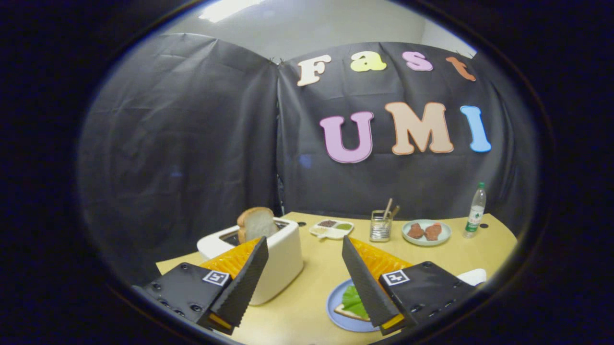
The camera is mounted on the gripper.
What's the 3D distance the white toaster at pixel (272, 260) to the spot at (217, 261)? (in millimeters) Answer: Around 183mm, point to point.
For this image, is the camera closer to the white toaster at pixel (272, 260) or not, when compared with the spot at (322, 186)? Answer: Yes
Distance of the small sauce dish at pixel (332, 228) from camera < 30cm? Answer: No
